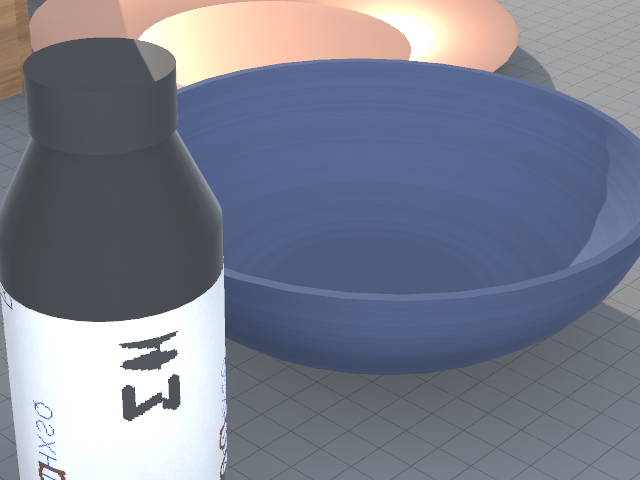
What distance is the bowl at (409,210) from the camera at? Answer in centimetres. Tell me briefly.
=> The bowl at (409,210) lies at roughly 45.3 centimetres from the camera.
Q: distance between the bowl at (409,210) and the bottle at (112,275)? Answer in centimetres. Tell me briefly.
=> The straight-line distance between the bowl at (409,210) and the bottle at (112,275) is 19.5 centimetres.
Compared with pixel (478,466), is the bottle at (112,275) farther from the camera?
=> nope
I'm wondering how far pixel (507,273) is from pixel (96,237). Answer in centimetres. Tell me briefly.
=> Pixel (507,273) lies at a distance from pixel (96,237) of about 18.2 centimetres.
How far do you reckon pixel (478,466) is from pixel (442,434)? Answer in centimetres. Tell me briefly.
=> The real-world distance between pixel (478,466) and pixel (442,434) is approximately 1.5 centimetres.
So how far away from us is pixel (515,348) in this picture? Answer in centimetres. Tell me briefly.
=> Relative to the camera, pixel (515,348) sits at a depth of 35.4 centimetres.
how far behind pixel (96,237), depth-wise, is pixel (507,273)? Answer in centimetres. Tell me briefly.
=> Compared with pixel (96,237), pixel (507,273) is farther from the lens by 15.1 centimetres.
